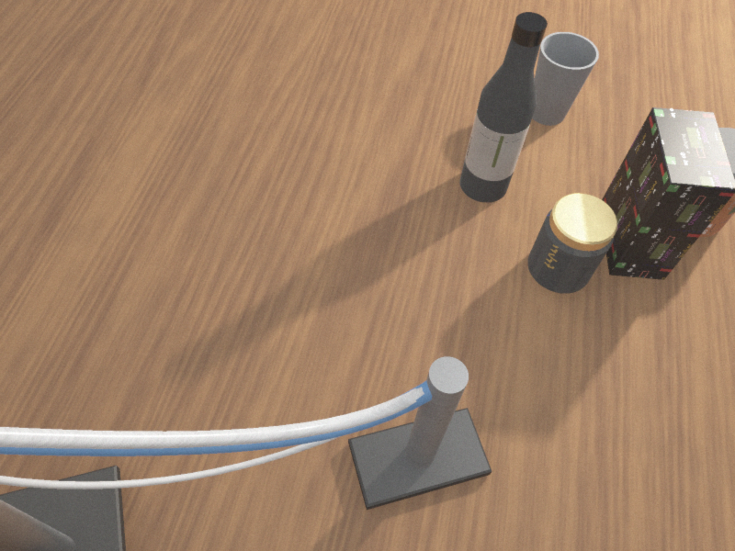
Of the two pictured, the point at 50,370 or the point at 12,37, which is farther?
the point at 12,37

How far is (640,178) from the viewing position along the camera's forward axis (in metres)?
0.66

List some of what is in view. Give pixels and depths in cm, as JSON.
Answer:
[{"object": "bottle", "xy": [503, 115], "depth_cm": 65.6}, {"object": "box", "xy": [667, 192], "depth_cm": 59.9}, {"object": "jar", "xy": [571, 242], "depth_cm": 63.1}, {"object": "cup", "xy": [560, 78], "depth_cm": 77.5}]

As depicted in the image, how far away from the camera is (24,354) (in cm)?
64.0

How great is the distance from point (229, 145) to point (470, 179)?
0.31 metres

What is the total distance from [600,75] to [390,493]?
0.67 m

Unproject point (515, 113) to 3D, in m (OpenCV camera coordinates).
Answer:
(0.154, -0.168, 0.654)

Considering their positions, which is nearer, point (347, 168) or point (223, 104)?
point (347, 168)

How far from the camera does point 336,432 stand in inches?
17.85

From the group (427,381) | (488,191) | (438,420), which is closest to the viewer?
(427,381)

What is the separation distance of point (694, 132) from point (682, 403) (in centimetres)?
27.2

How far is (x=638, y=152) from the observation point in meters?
0.67

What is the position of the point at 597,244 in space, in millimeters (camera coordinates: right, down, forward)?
(229, -31, 627)

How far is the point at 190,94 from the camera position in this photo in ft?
2.81

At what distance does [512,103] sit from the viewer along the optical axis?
2.123 ft

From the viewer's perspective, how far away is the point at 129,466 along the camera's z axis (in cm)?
58.4

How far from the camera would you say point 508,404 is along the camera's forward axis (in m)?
0.63

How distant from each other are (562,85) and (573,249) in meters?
0.26
